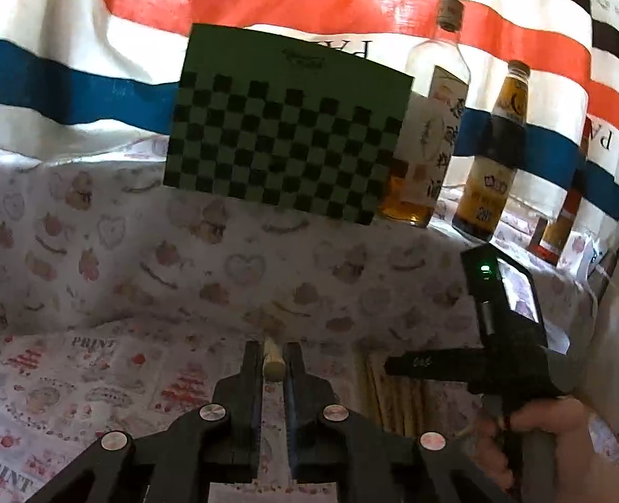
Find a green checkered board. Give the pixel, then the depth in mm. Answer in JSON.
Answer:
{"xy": [285, 131], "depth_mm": 222}

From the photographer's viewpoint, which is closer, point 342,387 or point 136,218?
point 136,218

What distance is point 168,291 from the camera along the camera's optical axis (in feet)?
0.905

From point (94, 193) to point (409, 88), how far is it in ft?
0.926

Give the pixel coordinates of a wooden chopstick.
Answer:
(273, 363)

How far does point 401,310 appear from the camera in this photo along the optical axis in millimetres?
329

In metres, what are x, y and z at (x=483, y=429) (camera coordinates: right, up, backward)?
(0.122, -0.115, -0.166)

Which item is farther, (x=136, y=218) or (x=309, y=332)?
(x=309, y=332)

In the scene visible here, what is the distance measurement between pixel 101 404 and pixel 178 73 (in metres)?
0.301

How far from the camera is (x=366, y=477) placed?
1.98 inches

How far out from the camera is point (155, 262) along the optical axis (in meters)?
0.263

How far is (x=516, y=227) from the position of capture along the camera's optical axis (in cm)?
46.6

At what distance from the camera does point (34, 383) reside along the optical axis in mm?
173

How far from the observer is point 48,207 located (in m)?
0.227

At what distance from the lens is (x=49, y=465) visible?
0.114m

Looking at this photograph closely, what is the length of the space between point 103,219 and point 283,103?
18.8 cm

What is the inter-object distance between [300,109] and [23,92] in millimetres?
261

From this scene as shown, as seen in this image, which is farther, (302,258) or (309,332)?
(309,332)

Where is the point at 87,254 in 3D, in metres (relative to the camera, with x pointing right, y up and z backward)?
(-0.210, 0.000, -0.249)
